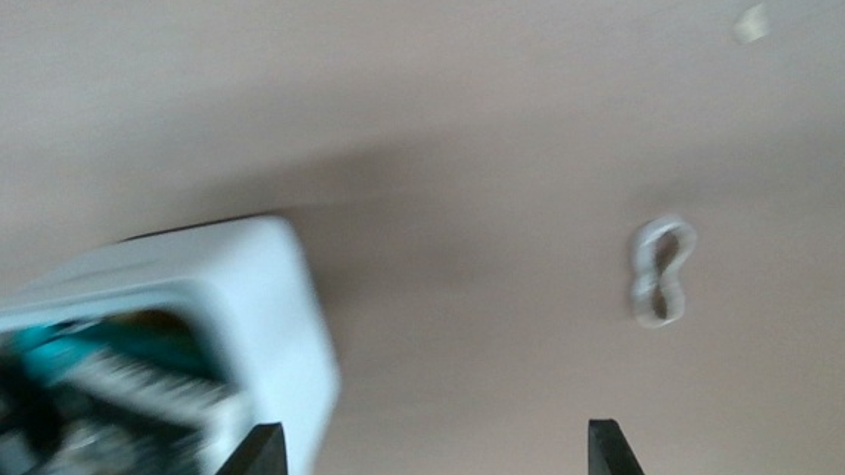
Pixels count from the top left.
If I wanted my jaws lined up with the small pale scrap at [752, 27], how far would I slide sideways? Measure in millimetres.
171 millimetres right

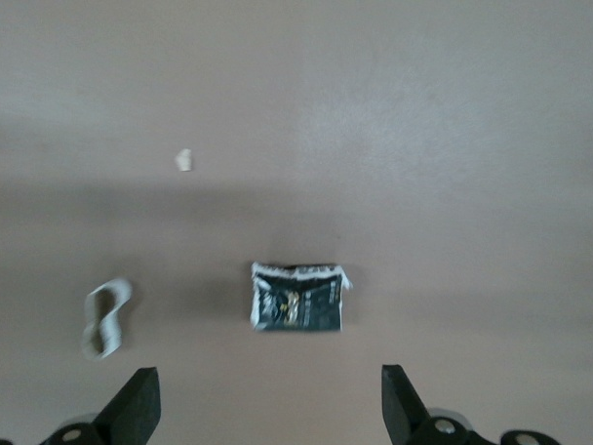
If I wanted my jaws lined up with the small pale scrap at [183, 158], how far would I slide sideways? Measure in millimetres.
81 millimetres left

